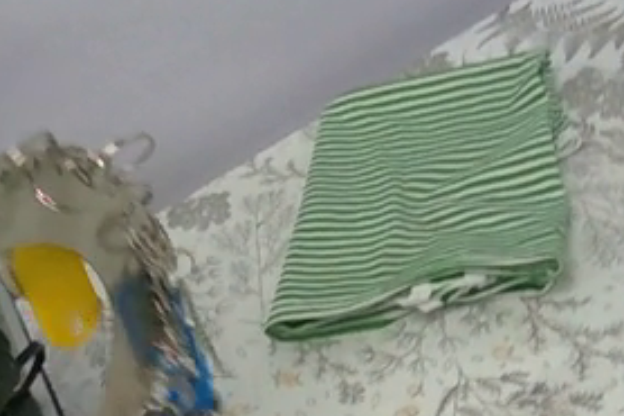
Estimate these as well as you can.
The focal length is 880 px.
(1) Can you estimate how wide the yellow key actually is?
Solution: 1.8 centimetres
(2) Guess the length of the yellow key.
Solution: 3.1 centimetres
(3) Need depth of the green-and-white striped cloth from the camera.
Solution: 62.7 centimetres
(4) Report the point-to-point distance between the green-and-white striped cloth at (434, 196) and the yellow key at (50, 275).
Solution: 44.1 centimetres
